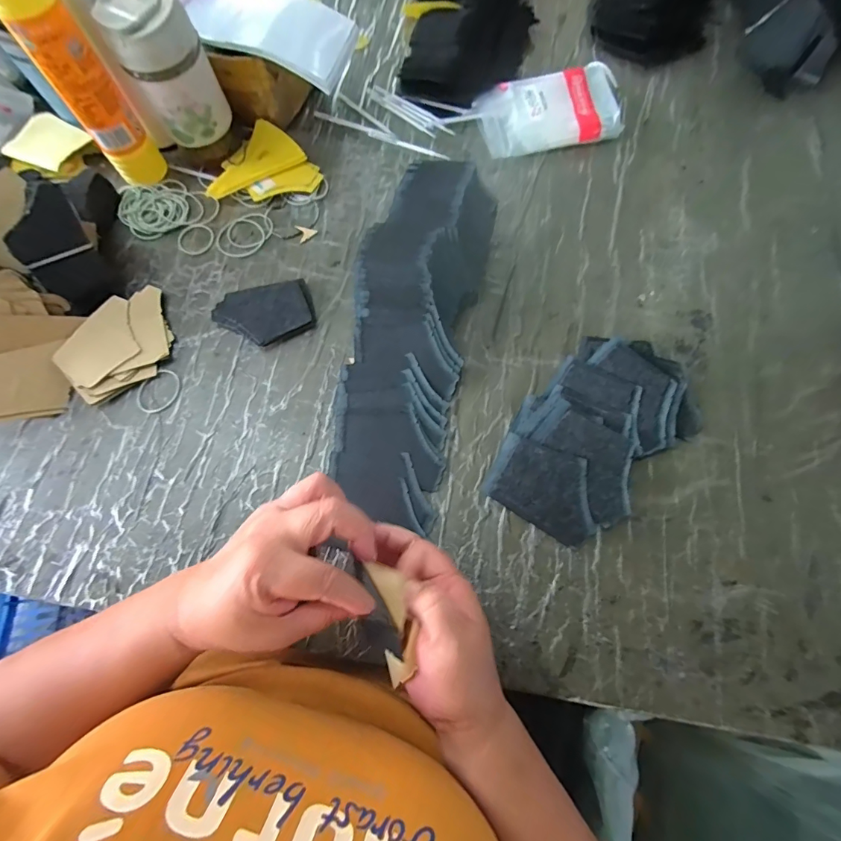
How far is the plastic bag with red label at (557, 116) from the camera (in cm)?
52.8
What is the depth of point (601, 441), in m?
0.396
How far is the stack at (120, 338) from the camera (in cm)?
44.1
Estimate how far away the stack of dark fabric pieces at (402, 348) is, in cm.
42.1
